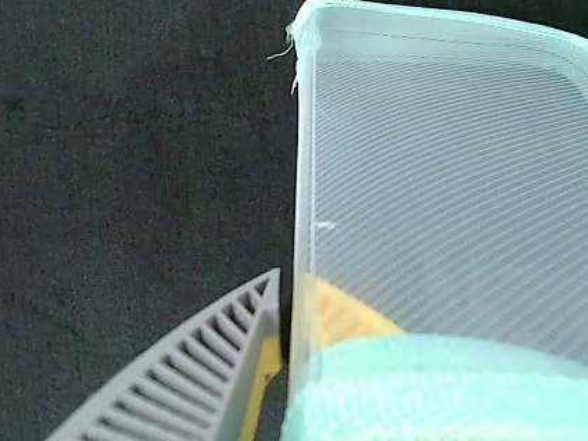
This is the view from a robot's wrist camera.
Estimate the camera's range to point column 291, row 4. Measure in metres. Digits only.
0.277
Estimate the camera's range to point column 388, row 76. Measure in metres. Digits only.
0.252
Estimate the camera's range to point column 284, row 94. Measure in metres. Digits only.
0.280
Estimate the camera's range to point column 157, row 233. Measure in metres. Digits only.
0.292
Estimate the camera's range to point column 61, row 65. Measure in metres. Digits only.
0.294
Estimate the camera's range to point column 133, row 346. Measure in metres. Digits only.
0.297
